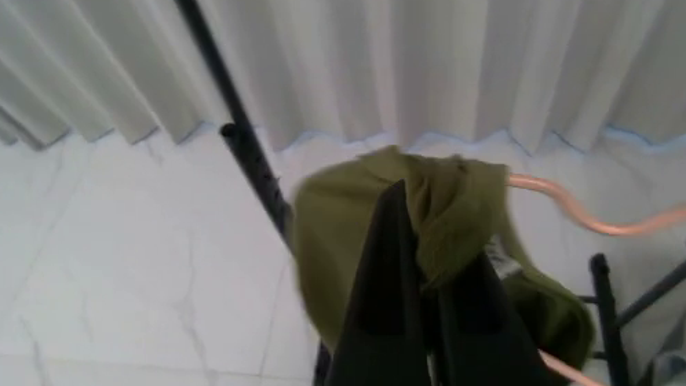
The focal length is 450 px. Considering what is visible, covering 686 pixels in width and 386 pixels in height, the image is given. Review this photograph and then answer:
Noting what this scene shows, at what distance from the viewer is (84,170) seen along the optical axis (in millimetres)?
1613

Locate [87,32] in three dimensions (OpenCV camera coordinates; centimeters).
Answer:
(-70.7, -44.6, 129.4)

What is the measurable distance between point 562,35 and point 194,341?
122.6 cm

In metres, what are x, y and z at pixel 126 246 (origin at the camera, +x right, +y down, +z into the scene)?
(-0.667, 0.166, 1.416)

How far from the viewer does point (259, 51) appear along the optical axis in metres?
1.25

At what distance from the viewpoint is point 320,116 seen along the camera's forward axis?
1.48 m

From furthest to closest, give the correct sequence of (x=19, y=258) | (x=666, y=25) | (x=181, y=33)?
(x=19, y=258), (x=181, y=33), (x=666, y=25)

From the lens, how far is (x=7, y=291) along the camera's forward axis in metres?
1.39

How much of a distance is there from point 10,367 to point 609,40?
70.38 inches

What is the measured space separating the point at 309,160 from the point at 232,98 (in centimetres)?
92.4

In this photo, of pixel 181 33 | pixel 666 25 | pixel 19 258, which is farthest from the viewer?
pixel 19 258

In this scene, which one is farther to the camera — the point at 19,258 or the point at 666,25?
the point at 19,258

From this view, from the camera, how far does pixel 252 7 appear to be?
1153 mm

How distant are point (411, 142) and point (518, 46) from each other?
17.54 inches

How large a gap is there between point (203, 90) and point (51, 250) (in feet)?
2.28

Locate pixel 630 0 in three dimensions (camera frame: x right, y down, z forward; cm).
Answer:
(65.1, -43.6, 96.3)

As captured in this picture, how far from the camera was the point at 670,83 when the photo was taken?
114.0cm

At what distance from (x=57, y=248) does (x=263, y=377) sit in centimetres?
81.6

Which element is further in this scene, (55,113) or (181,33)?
(55,113)

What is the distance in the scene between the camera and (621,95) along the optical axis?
1163 mm

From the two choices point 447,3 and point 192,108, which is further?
point 192,108

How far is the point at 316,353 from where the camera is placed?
1.15 metres

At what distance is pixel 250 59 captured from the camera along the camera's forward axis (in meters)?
1.26
